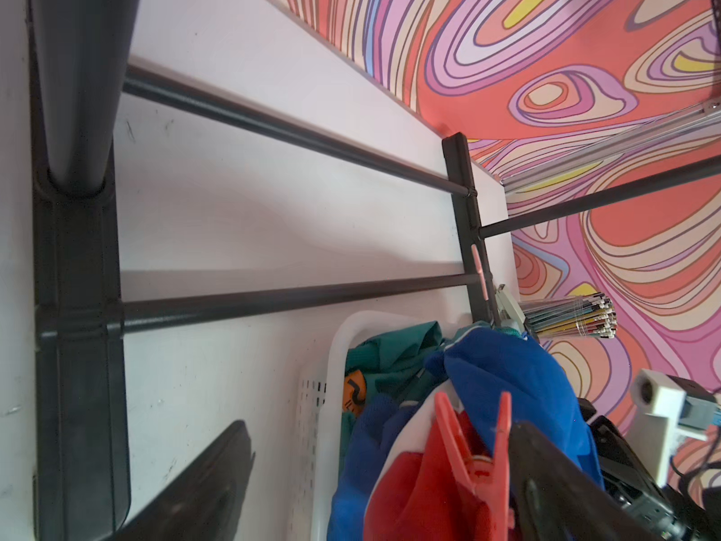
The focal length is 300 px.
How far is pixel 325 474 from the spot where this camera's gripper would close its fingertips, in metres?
0.12

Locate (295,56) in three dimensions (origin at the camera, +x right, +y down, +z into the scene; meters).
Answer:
(-0.079, -0.245, 0.371)

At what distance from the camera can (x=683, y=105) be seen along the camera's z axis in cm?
58.8

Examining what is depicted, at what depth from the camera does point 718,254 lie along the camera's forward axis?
546 mm

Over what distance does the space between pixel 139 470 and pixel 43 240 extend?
14.7 cm

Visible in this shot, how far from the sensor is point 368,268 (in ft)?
1.29

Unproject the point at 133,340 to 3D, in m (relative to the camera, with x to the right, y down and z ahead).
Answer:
(-0.157, 0.046, 0.220)

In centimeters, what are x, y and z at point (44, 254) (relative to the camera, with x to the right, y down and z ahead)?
(-17.3, -0.8, 17.6)

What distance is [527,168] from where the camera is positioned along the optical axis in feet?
2.61

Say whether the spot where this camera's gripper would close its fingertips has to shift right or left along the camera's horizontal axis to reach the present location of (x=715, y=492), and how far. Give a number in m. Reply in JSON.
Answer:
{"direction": "right", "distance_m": 0.322}

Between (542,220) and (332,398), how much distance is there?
17.96 inches

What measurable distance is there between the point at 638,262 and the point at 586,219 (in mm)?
140

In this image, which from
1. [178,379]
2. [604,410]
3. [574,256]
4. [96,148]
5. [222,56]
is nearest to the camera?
[96,148]

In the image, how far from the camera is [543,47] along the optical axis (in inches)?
18.48

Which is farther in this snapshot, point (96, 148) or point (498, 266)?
point (498, 266)

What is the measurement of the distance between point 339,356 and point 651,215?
2.587ft

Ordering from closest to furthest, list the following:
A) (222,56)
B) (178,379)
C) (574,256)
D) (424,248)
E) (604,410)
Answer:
(178,379) < (222,56) < (424,248) < (604,410) < (574,256)

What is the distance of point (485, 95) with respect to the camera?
0.56 meters

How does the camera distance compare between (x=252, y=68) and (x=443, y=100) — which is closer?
(x=252, y=68)

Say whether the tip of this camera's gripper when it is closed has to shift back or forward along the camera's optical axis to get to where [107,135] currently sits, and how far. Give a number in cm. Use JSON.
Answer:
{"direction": "forward", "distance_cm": 4.7}

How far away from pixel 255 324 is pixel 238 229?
8.3cm

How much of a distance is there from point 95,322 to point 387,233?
1.067 feet

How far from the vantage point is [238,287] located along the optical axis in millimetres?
274

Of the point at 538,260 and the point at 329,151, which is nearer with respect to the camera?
the point at 329,151

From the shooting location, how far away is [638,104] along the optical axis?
0.58 meters

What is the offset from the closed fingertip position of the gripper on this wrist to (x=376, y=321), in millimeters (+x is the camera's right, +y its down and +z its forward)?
(8, -12, 142)

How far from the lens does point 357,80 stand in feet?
1.47
